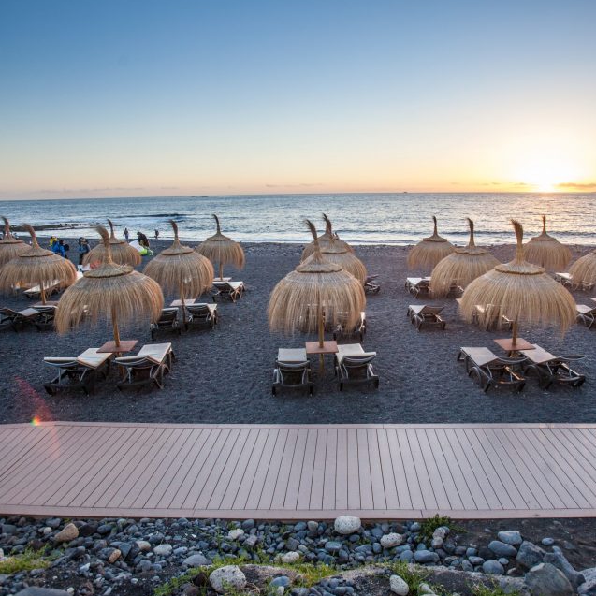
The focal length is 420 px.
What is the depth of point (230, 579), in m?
3.434
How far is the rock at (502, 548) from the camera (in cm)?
392.4
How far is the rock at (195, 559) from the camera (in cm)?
381.1
